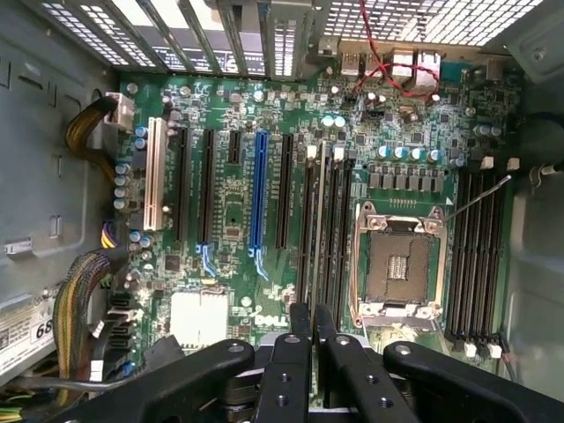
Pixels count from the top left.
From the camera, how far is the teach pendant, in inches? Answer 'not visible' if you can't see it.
not visible
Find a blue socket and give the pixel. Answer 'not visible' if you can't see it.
x=257, y=203
